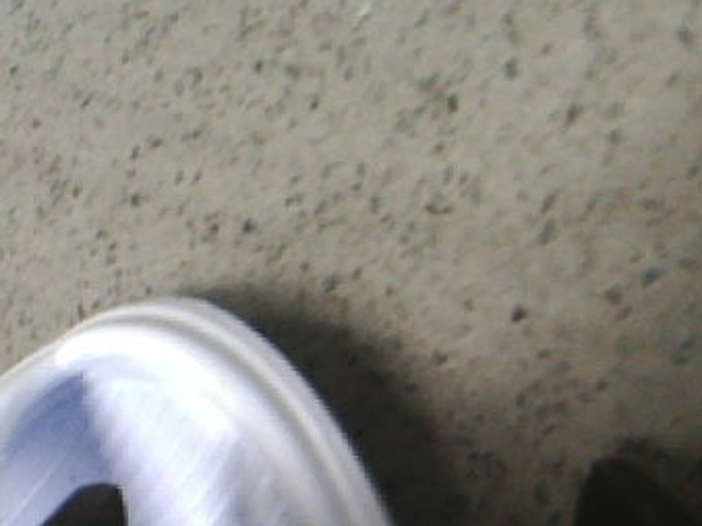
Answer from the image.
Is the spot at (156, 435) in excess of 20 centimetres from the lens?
Nope.
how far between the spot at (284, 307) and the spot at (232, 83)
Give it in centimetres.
4.4
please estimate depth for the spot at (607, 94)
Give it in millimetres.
137
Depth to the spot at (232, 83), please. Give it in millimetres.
183
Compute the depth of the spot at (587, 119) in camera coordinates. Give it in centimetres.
13.8
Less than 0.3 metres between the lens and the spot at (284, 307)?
Yep.
